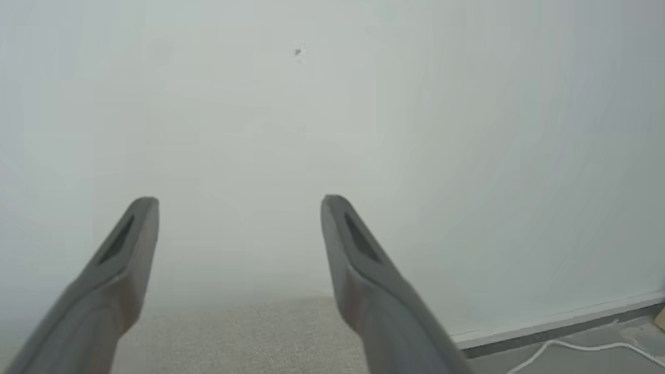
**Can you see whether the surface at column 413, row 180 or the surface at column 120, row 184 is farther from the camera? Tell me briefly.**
The surface at column 413, row 180, I'd say.

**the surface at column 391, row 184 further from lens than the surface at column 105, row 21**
Yes

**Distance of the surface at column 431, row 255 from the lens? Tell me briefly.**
58.1 centimetres.

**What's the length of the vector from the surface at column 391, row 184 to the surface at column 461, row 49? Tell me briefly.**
15.8 centimetres or so.

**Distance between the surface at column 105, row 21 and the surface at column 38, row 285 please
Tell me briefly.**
Around 28.4 centimetres.

